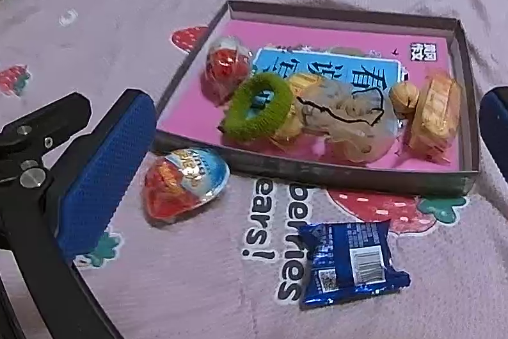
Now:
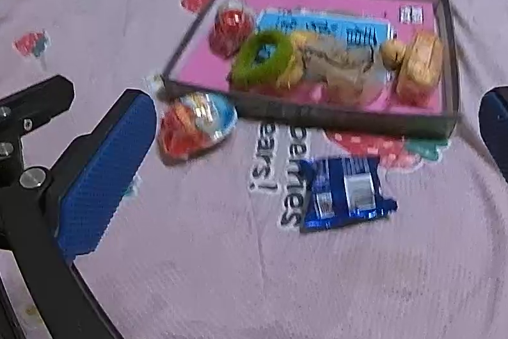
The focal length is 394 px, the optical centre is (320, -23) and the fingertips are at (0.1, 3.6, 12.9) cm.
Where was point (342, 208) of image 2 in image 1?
[347, 284]
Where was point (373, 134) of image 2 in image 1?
[382, 193]
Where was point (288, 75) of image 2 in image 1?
[287, 128]
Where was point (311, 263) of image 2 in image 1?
out of view
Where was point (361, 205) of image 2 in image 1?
[369, 280]
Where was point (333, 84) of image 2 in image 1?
[337, 139]
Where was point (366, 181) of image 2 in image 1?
[375, 254]
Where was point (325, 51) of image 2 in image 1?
[328, 102]
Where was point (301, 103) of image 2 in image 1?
[302, 160]
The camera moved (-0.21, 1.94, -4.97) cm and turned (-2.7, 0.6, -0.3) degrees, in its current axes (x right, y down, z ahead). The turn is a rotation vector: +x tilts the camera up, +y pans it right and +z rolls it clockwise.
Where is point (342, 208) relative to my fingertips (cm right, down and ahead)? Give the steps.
Same point in image 1: (347, 284)
Lens distortion: too large to triangulate
Estimated depth ≈ 26.3 cm
Right of the camera ≈ 1.7 cm
Down from the camera ≈ 17.6 cm
Offset = (right, down, depth) − fingertips = (1.7, 17.6, 26.3) − (0.1, 3.6, 12.9) = (1.6, 14.0, 13.4) cm
Would the fingertips close on that exact spot? no
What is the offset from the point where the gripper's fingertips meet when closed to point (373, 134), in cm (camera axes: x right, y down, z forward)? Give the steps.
Same point in image 1: (382, 193)
Lens distortion: too large to triangulate
Estimated depth ≈ 35.5 cm
Right of the camera ≈ 5.1 cm
Down from the camera ≈ 15.1 cm
Offset = (right, down, depth) − fingertips = (5.1, 15.1, 35.5) − (0.1, 3.6, 12.9) = (5.0, 11.5, 22.6) cm
Would the fingertips close on that exact spot? no
